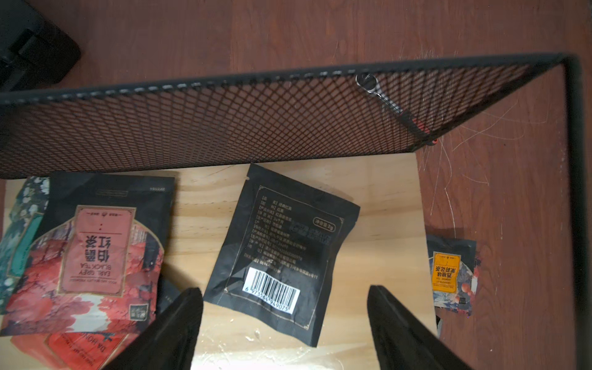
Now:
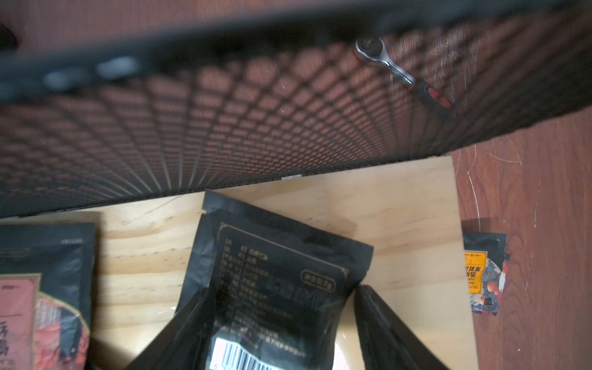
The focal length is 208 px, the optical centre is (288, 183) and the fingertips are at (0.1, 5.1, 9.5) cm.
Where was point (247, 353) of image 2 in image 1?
[271, 277]
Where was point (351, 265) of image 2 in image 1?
[345, 216]
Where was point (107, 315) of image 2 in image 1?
[174, 245]
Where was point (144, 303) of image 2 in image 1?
[200, 238]
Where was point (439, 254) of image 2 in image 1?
[407, 217]
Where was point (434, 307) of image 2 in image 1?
[401, 255]
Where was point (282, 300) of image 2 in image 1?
[300, 237]
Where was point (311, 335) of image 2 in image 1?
[318, 261]
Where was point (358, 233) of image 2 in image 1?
[353, 199]
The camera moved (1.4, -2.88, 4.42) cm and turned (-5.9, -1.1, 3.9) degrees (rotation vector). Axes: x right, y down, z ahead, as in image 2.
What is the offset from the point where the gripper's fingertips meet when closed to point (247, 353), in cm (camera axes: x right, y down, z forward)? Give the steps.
In image 1: (271, 277)
Lens distortion: small
With the camera's turn undone = (271, 277) rotated by (5.9, 1.1, -3.9) degrees = (281, 253)
Disparity in y = 253 − 353 = -100 px
Pixels from centre = 253 − 183 = 70 px
Depth = (focal length × move down − pixels from centre × move ahead) ÷ disparity = (208 × (-2.88) − 70 × 4.42) ÷ (-100) = (-599.04 − 309.4) ÷ (-100) = -908.44 ÷ (-100) = 9.1 cm
Right of the camera ≈ -1.8 cm
Down from the camera ≈ 6.9 cm
Offset = (right, down, depth) − fingertips = (-1.8, 6.9, 9.1) − (0.1, 5.1, 9.5) = (-1.9, 1.8, -0.4) cm
If I closed now, would that point be between the fingertips? maybe
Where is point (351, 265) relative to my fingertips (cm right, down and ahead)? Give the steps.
In image 1: (345, 216)
Lens distortion: small
With the camera's turn undone = (345, 216) rotated by (5.9, 1.1, -3.9) degrees = (350, 190)
Disparity in y = 190 − 265 = -75 px
Pixels from centre = 190 − 183 = 7 px
Depth = (focal length × move down − pixels from centre × move ahead) ÷ disparity = (208 × (-2.88) − 7 × 4.42) ÷ (-75) = (-599.04 − 30.94) ÷ (-75) = -629.98 ÷ (-75) = 8.4 cm
Right of the camera ≈ 2.5 cm
Down from the camera ≈ 3.1 cm
Offset = (right, down, depth) − fingertips = (2.5, 3.1, 8.4) − (0.1, 5.1, 9.5) = (2.4, -2.0, -1.1) cm
If I closed now, would that point be between the fingertips? no
